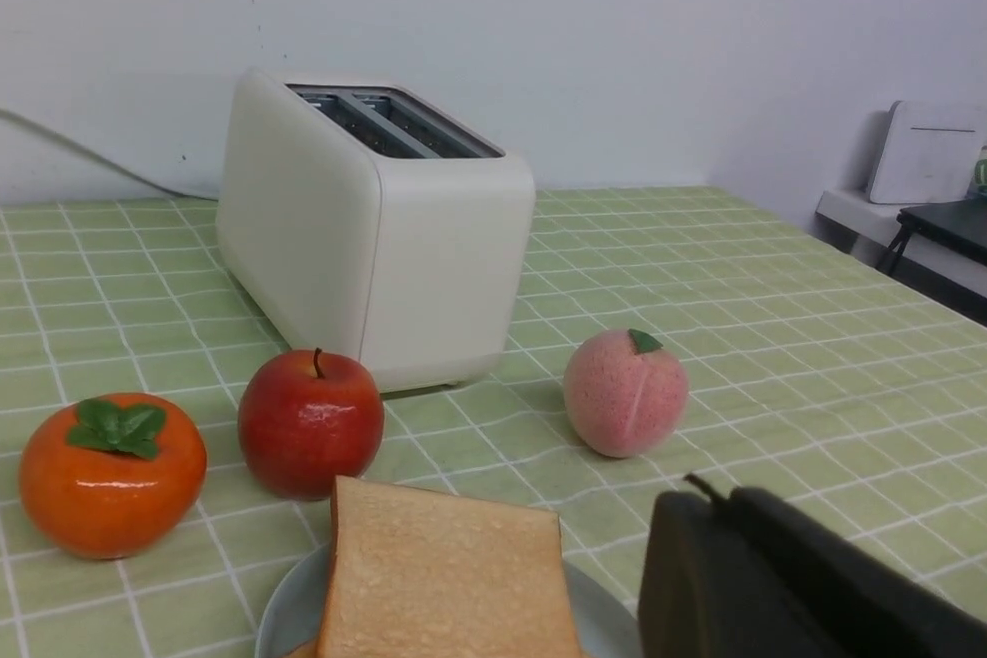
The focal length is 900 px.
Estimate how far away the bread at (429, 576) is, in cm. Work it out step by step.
Physical size ≈ 10.9 cm
Edges: (330, 576), (564, 576)
Size in the image = 564 - 330 = 234 px
Distance = focal length · physical size / size in the image = 900 · 10.9 / 234 = 41.9 cm
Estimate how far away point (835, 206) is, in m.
1.297
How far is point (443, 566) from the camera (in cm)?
40.8
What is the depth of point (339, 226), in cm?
50.7
